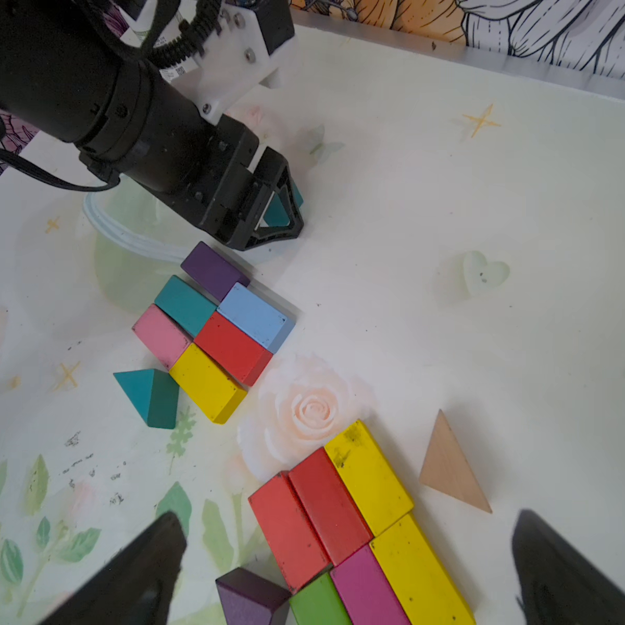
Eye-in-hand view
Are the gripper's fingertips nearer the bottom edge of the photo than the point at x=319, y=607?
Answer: No.
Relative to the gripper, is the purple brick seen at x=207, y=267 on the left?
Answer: yes
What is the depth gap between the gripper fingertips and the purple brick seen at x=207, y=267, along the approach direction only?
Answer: 22.6 cm more.
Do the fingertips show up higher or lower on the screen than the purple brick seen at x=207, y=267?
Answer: The fingertips are lower in the image.
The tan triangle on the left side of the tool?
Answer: no
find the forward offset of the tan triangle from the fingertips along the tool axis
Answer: Around 8.0 cm to go.
